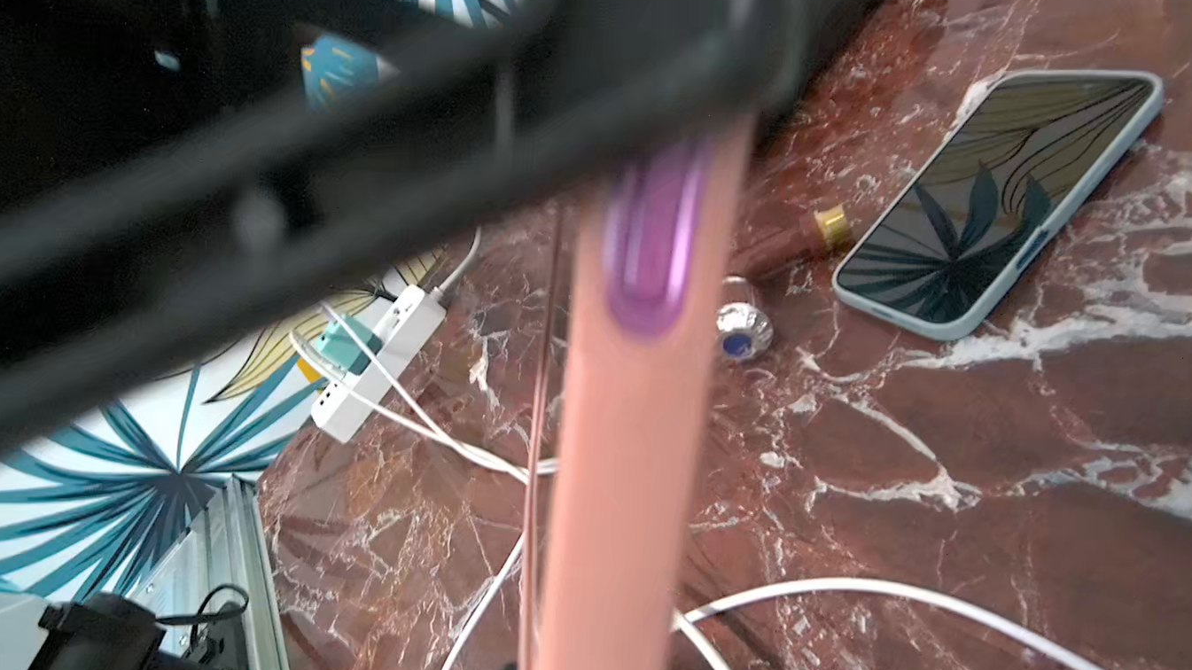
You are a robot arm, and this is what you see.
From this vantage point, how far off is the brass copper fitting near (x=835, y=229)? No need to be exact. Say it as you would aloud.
Thirty-three centimetres.
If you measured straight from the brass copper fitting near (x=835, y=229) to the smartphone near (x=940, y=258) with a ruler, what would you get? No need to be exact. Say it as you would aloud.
Six centimetres.
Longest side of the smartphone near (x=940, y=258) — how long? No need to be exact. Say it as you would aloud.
Sixteen centimetres.
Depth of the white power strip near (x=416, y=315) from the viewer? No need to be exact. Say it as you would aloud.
Fifty-nine centimetres.
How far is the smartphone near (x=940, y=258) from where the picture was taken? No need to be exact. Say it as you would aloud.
Twenty-nine centimetres.
